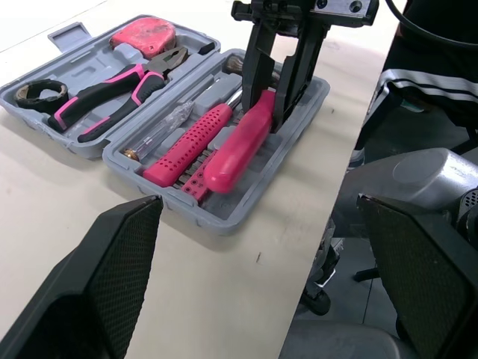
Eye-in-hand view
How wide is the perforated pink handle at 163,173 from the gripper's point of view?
Somewhere near 0.020 m.
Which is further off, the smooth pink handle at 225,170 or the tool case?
The tool case is further away.
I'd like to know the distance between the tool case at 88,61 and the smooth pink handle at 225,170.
About 0.213 m, straight-line.
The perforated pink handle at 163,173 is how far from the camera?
0.207 m.
